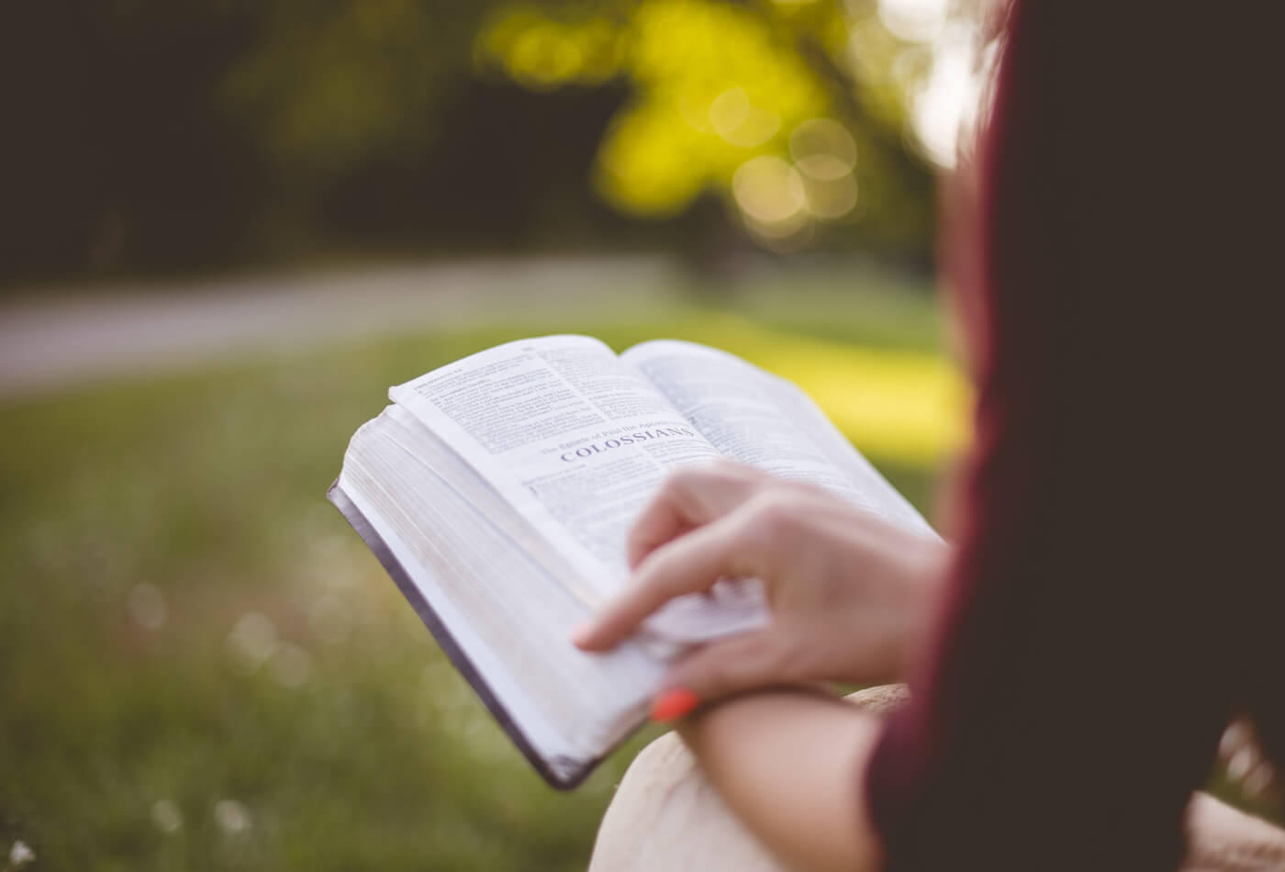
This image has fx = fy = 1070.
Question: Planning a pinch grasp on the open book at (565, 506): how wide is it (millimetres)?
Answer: My estimate is 231 millimetres.

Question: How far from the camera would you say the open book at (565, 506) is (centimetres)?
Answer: Roughly 52.4 centimetres from the viewpoint.

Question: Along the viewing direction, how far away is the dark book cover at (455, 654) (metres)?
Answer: 0.505 metres, roughly.

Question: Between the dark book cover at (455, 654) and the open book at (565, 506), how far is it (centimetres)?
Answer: Straight line: 8.8 centimetres.

